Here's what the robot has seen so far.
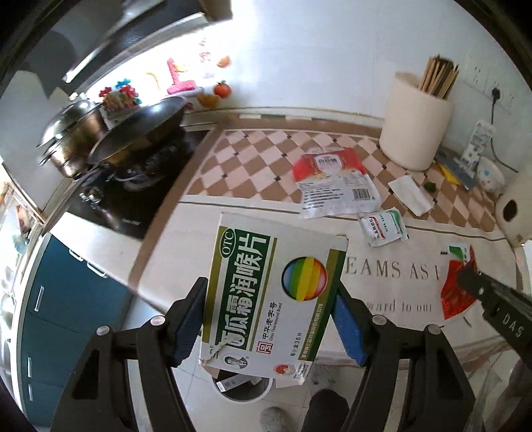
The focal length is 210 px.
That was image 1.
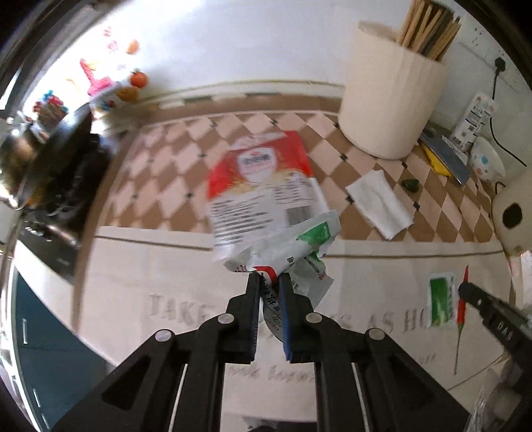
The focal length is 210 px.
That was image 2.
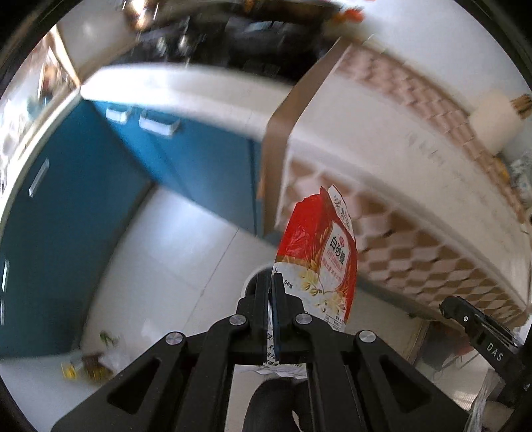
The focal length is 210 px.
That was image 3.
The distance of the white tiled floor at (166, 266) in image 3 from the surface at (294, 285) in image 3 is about 39.8 inches.
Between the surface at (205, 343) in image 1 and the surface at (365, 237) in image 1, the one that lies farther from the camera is the surface at (365, 237) in image 1.
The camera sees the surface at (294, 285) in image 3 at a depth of 5.0 inches.
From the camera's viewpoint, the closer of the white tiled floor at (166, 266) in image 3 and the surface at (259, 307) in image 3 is the surface at (259, 307) in image 3.
